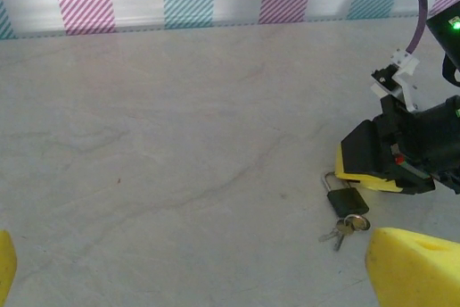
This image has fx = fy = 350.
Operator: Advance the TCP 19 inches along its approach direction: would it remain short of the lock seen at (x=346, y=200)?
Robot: No.
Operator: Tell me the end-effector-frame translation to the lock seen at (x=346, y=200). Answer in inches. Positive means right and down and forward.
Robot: [6.5, 6.5, 8.6]
